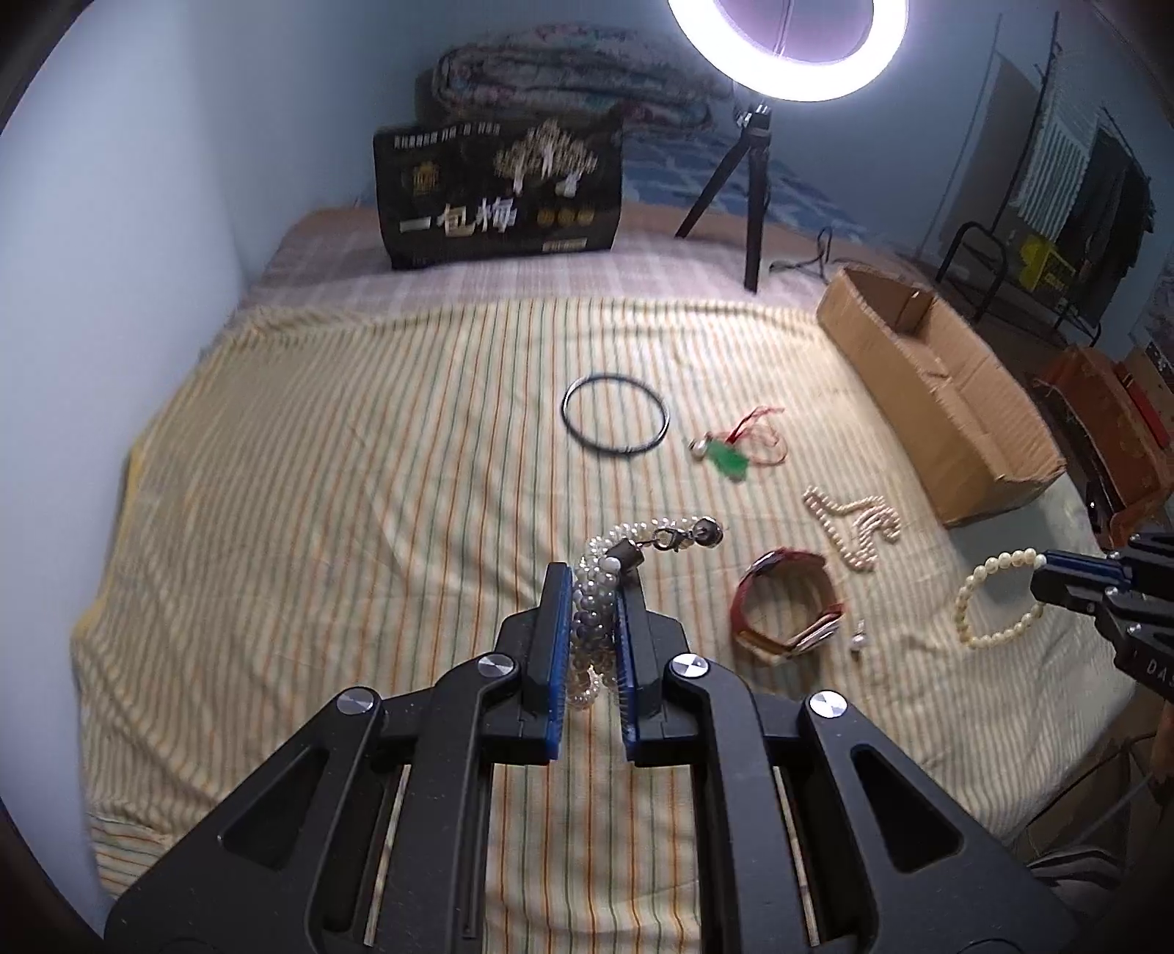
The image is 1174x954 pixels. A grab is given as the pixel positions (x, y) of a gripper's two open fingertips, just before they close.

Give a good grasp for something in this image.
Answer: [[740, 550], [820, 666]]

